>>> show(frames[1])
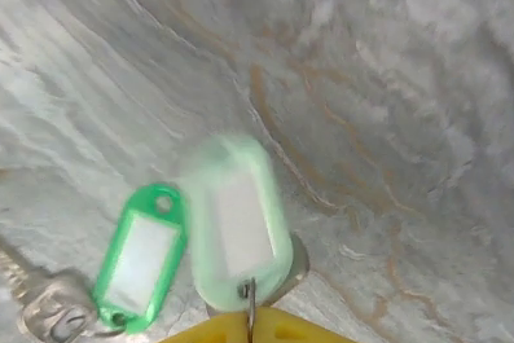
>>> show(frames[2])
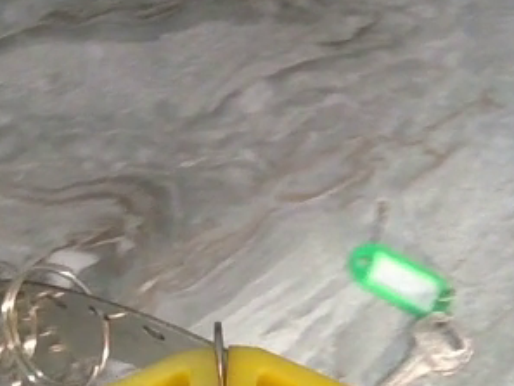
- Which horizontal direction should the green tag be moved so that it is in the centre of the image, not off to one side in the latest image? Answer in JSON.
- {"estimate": "left"}
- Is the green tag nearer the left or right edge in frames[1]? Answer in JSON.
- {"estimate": "left"}
